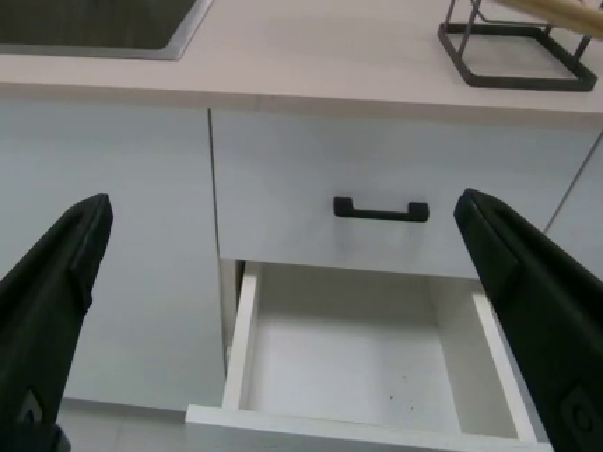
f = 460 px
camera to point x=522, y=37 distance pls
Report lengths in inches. 21.9 in.
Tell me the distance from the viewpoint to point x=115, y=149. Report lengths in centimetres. 46.4 cm.
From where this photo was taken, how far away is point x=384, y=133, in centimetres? 45.3 cm.
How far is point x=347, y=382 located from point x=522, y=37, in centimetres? 48.4 cm.
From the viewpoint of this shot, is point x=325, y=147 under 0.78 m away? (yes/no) Yes.
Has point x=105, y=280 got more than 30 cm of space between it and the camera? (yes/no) Yes.
